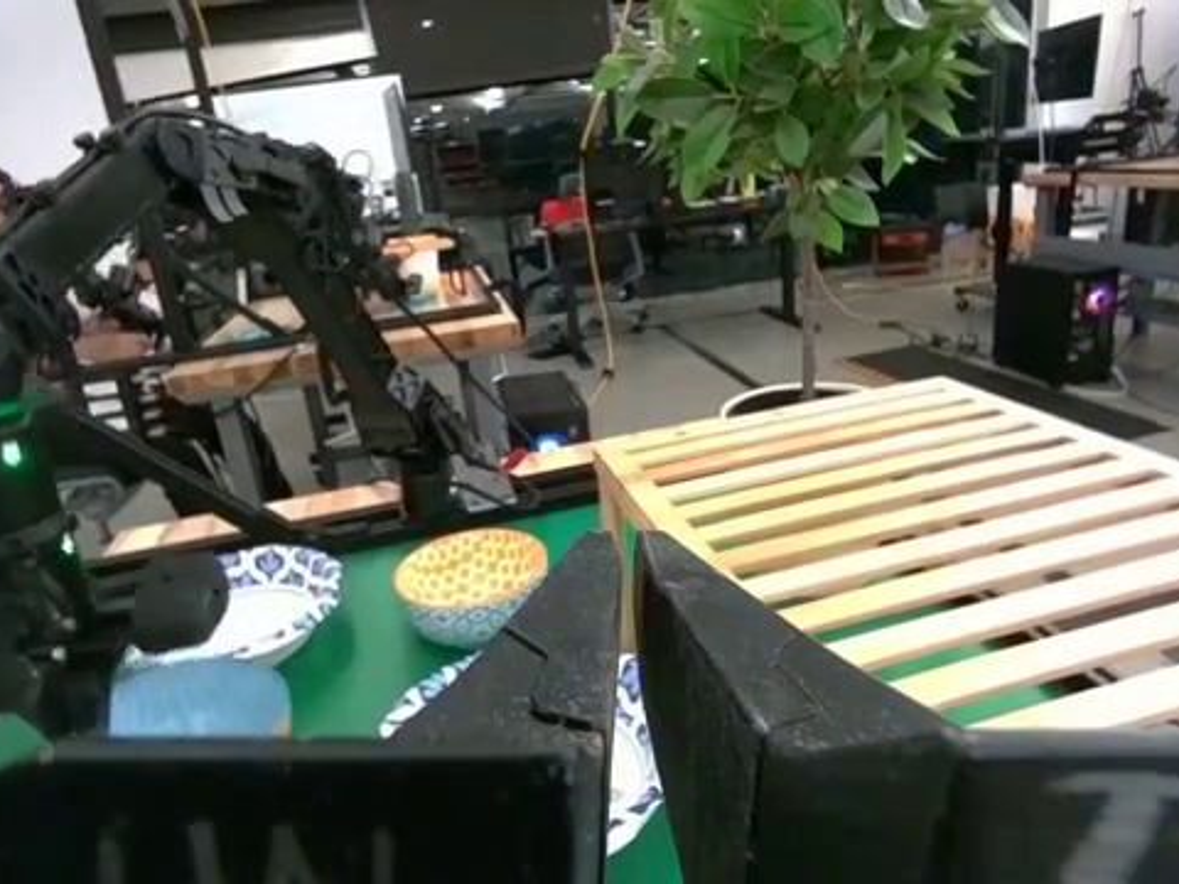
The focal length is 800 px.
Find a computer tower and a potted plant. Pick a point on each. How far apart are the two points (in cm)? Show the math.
Computer tower: pixel (1054, 310), depth ≈ 325.3 cm
Potted plant: pixel (767, 106), depth ≈ 48.5 cm
Offset across the image ≈ 190.8 cm
Depth offset = 325.3 − 48.5 = 276.8 cm
Straight-line distance = √(offset across the image² + depth offset²) = √(190.8² + 276.8²) = 336.2 cm
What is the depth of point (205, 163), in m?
0.52
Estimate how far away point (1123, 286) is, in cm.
354.0
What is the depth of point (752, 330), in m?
4.54
